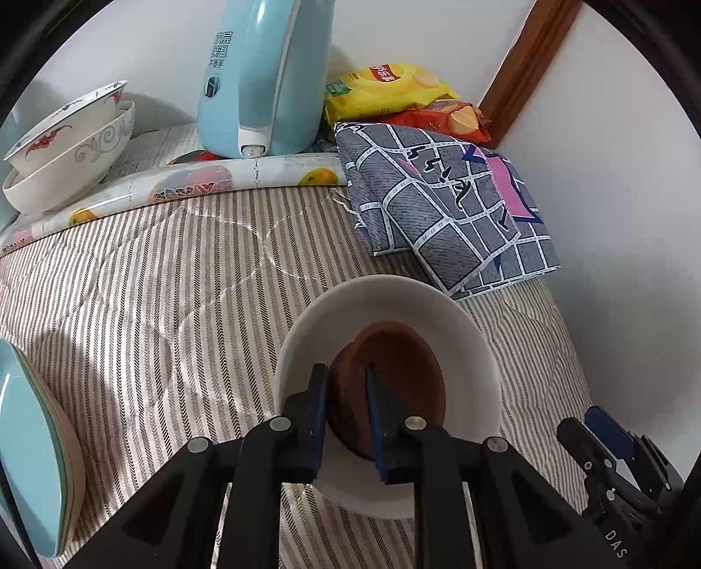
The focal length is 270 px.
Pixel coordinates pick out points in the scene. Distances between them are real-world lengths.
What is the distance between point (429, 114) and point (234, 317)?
0.319 m

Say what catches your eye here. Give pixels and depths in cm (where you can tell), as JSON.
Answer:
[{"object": "folded grey checked cloth", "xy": [443, 210], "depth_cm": 18.6}, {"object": "light blue kettle", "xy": [263, 75]}, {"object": "white patterned bowl", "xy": [394, 302], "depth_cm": 15.0}, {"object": "small brown bowl", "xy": [403, 377], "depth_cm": 13.5}]

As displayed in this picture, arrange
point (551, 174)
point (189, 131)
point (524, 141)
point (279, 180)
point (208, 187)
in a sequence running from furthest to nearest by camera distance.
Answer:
point (524, 141) → point (551, 174) → point (189, 131) → point (279, 180) → point (208, 187)

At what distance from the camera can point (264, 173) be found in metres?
0.214

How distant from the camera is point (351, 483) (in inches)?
3.87

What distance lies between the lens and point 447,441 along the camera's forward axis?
67 mm

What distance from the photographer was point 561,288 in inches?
14.47

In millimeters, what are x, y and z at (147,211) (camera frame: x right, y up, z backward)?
(-184, 86, -189)

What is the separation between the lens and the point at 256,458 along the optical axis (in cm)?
6.1

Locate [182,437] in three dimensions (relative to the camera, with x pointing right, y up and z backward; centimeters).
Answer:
(-9.8, -7.9, -12.6)

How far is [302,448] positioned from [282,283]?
5.48 inches

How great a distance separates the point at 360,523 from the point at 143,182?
315 millimetres

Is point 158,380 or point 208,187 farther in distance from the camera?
point 208,187

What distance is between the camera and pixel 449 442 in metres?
0.066

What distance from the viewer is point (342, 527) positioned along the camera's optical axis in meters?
0.123

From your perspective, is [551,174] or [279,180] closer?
[279,180]

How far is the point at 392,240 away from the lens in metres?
0.219

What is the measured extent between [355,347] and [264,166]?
0.188 metres
